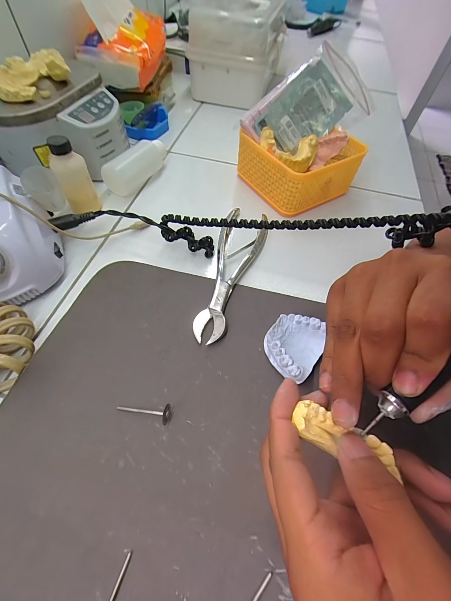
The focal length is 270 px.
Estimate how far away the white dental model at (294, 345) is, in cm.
25.3
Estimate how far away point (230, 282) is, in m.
0.29
